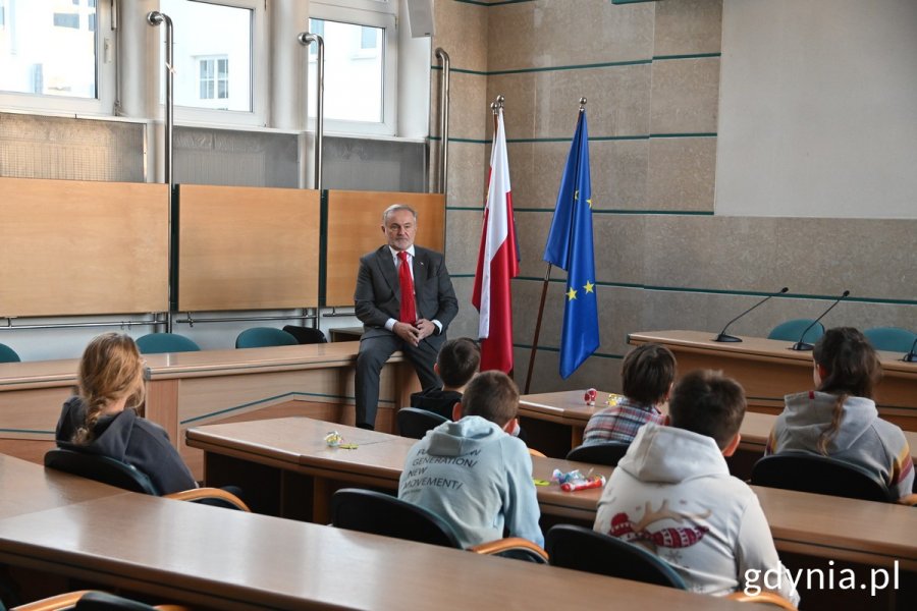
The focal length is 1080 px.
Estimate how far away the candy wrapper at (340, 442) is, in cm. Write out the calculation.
Edge pixels: (324, 441), (357, 445)
Actual span ≈ 10.9 cm
Span in pixels = √((357 − 324)² + (445 − 441)²) = 33 px
Distance from the camera = focal length × actual span ÷ span in pixels = 1080 × 10.9 ÷ 33 = 356.7 cm
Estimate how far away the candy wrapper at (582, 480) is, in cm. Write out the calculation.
Edge pixels: (552, 480), (605, 482)
Actual span ≈ 14.7 cm
Span in pixels = √((605 − 552)² + (482 − 480)²) = 53 px
Distance from the camera = focal length × actual span ÷ span in pixels = 1080 × 14.7 ÷ 53 = 299.5 cm
